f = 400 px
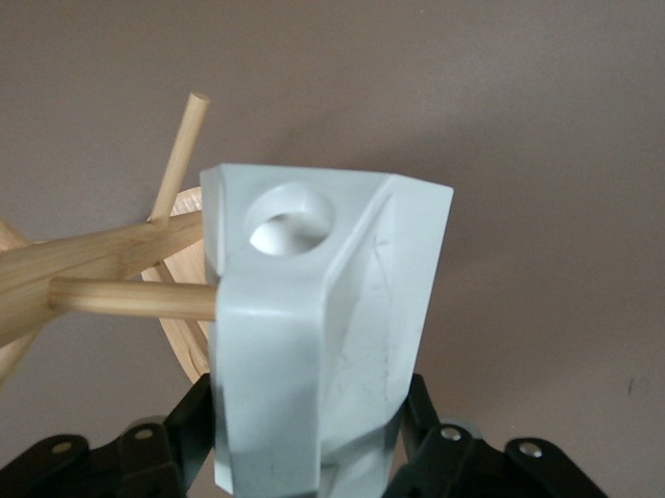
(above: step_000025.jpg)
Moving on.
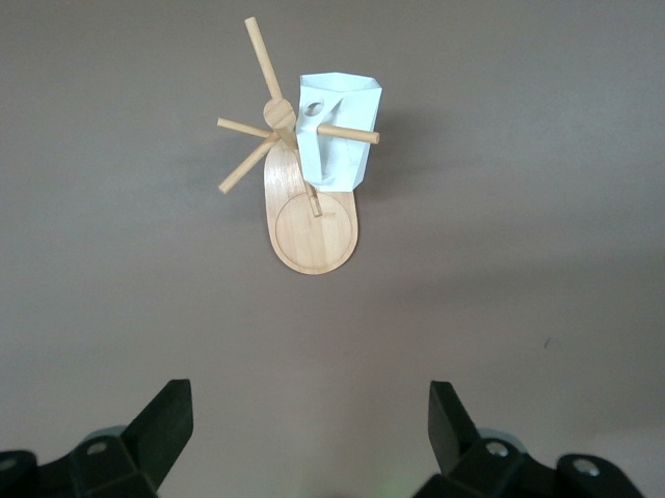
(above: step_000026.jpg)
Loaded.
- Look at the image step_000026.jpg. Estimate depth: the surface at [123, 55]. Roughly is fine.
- 60 cm
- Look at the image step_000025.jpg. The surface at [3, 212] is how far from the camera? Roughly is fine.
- 34 cm
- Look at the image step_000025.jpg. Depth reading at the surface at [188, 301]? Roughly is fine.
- 10 cm
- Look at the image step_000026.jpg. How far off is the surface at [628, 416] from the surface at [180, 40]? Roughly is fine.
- 95 cm
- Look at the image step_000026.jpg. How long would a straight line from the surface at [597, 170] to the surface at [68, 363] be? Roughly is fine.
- 91 cm
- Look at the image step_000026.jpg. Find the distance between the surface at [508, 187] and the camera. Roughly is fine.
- 63 cm
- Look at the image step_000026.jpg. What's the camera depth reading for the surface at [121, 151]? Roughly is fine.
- 62 cm
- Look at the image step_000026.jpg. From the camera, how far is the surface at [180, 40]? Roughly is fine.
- 60 cm
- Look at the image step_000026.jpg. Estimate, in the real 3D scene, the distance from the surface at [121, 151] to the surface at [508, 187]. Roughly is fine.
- 61 cm
